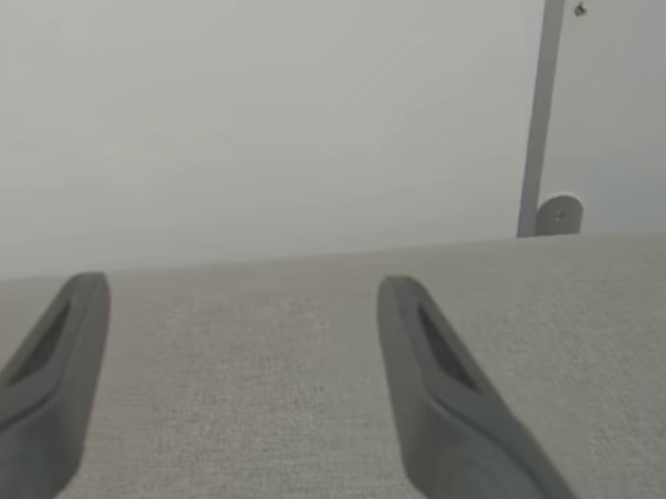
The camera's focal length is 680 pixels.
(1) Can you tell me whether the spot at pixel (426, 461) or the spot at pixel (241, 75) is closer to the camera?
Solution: Should be the spot at pixel (426, 461).
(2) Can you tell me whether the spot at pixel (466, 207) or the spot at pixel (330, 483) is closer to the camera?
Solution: Should be the spot at pixel (330, 483).
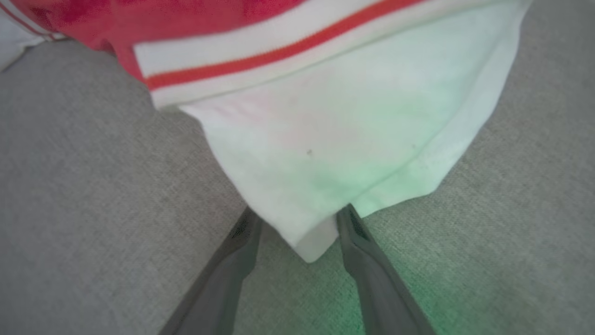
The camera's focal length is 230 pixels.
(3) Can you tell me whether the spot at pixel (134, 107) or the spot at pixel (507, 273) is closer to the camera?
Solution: Should be the spot at pixel (507, 273).
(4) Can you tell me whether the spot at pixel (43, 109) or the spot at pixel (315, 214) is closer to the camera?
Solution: Should be the spot at pixel (315, 214).
